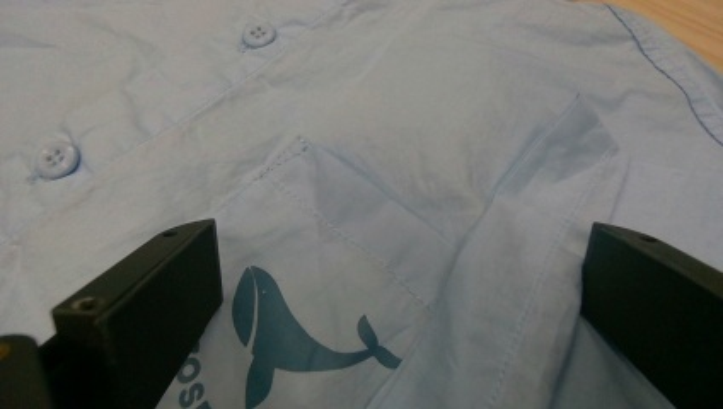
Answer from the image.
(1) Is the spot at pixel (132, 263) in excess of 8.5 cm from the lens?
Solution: No.
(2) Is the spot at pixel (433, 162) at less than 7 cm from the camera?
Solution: No.
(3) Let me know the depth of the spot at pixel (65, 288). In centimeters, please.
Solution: Looks like 8.9 cm.
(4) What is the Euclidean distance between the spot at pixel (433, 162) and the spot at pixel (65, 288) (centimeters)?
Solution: I get 9.6 cm.
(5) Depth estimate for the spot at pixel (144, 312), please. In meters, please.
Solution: Roughly 0.060 m from the viewpoint.
